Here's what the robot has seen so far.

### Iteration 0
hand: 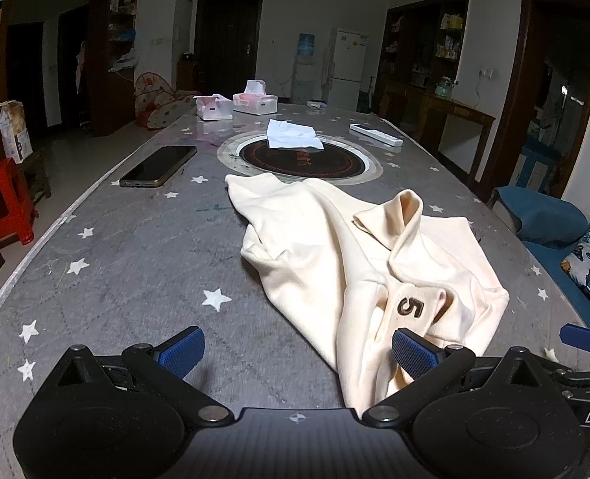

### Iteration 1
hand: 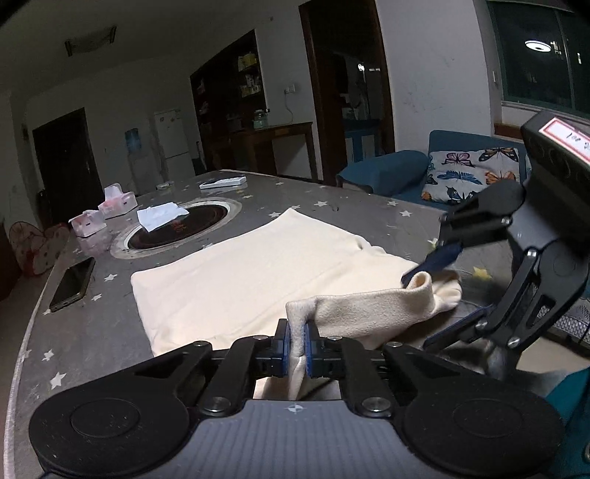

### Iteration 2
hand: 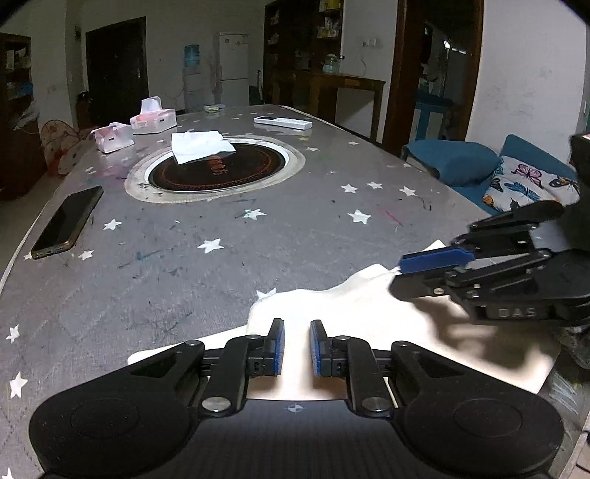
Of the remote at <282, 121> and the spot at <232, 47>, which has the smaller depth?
remote at <282, 121>
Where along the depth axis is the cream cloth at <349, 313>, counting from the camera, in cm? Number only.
18.3
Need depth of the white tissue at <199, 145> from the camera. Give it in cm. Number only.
49.6
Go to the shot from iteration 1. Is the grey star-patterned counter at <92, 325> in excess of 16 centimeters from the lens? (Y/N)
Y
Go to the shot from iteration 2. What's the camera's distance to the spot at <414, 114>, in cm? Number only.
243.0
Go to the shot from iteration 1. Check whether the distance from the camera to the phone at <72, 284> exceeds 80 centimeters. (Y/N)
N
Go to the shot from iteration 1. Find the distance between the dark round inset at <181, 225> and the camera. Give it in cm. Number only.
55.5
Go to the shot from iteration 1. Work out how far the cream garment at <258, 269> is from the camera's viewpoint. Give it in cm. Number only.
32.4
